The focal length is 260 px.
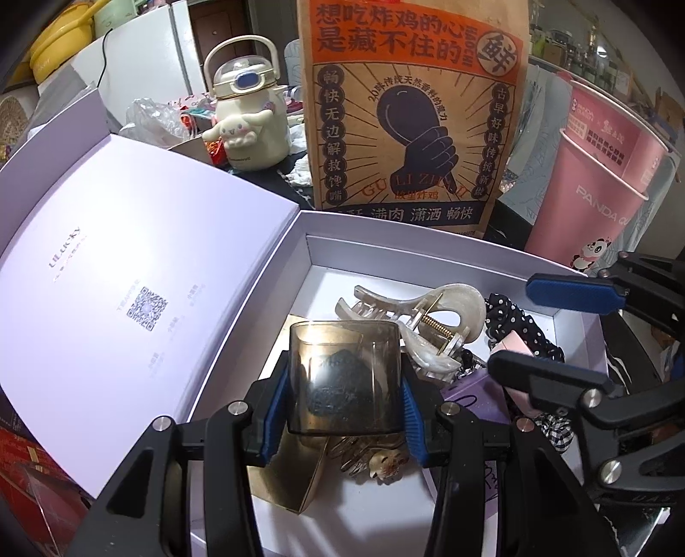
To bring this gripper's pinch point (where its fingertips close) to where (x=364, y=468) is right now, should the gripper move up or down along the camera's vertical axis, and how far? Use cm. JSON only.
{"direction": "down", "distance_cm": 6.4}

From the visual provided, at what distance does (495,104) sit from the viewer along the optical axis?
12.1 cm

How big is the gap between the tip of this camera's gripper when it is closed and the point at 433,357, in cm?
4.6

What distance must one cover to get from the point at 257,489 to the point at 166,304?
0.10 m

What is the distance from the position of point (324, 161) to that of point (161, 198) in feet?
0.36

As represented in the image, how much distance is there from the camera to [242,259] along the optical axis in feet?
0.46

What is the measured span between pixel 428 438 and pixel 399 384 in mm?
28

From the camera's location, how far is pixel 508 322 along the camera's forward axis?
0.485 feet

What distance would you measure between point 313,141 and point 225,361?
0.13 metres

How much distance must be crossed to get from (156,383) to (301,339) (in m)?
0.08

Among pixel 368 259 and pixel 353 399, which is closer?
pixel 353 399

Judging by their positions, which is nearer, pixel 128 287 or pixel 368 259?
pixel 128 287

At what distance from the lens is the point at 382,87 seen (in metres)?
0.12

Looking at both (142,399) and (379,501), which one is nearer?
(142,399)

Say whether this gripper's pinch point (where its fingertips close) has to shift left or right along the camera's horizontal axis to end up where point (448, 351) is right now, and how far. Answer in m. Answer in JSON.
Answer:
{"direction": "right", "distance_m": 0.051}

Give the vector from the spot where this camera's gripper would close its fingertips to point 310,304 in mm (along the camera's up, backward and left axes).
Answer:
(24, -63, 23)

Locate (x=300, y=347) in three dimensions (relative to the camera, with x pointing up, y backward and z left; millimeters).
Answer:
(-21, -95, 15)

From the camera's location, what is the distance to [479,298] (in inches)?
4.71

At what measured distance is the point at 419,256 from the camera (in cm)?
17.4

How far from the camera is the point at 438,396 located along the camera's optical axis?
0.278ft

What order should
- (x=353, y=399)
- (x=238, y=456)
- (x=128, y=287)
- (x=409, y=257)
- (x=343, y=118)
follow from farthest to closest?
(x=409, y=257) > (x=343, y=118) > (x=128, y=287) > (x=353, y=399) > (x=238, y=456)

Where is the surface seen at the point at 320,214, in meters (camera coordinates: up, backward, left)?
(0.051, -0.171, 0.014)

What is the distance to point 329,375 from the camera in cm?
8.8

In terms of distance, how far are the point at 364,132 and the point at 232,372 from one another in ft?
0.52

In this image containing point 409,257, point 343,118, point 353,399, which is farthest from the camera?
point 409,257

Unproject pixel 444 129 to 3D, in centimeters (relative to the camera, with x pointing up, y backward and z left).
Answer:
(10.5, -14.0, -6.7)

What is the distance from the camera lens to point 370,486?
0.12m
